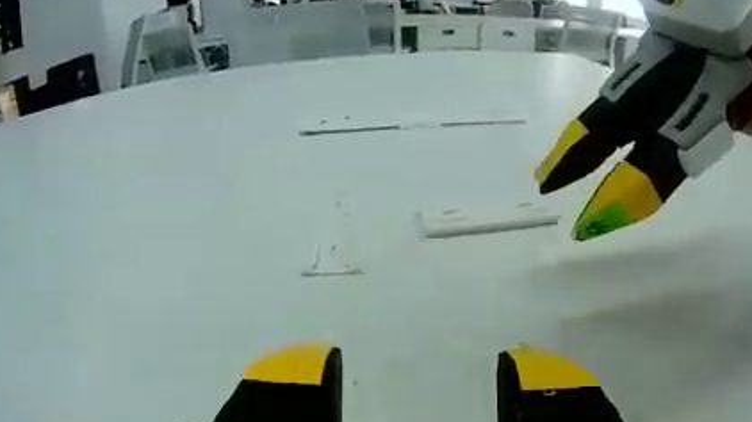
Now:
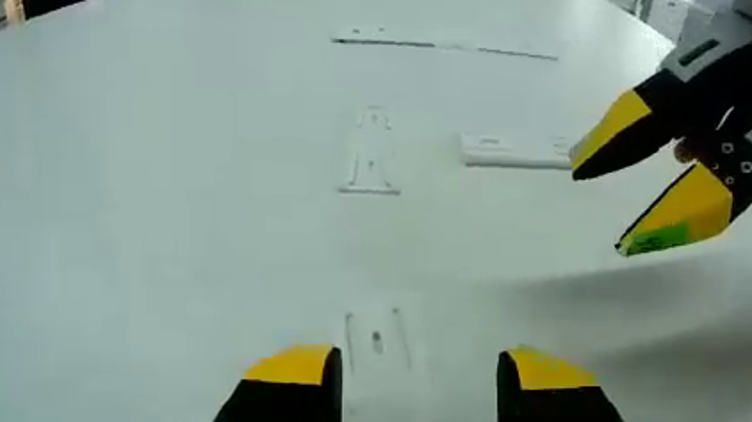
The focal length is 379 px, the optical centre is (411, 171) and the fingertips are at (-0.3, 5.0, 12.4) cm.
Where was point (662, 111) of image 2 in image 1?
[597, 129]
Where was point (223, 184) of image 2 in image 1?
[196, 274]
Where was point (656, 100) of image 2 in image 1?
[593, 122]
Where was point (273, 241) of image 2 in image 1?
[240, 324]
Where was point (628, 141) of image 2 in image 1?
[576, 159]
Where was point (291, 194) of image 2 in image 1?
[258, 281]
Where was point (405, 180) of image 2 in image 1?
[366, 259]
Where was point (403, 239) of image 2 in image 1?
[364, 315]
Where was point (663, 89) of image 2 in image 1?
[598, 112]
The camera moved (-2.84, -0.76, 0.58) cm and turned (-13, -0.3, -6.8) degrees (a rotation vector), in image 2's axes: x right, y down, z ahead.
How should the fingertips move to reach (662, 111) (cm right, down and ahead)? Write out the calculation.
Match in image 1: (597, 129)
Lens distortion: too large to triangulate
Depth by eye ~ 14.0 cm
Right of the camera ~ 11.2 cm
Down from the camera ~ -2.7 cm
From the fingertips = (right, down, depth) - fingertips = (11.2, -2.7, 14.0) - (-0.3, 5.0, 12.4) = (11.5, -7.7, 1.6) cm
If I closed now, would that point be between the fingertips? no
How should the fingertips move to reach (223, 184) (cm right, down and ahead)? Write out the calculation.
Match in image 1: (196, 274)
Lens distortion: too large to triangulate
Depth by eye ~ 23.0 cm
Right of the camera ~ -12.5 cm
Down from the camera ~ 0.9 cm
From the fingertips = (right, down, depth) - fingertips = (-12.5, 0.9, 23.0) - (-0.3, 5.0, 12.4) = (-12.2, -4.1, 10.6) cm
If I closed now, would that point be between the fingertips? no
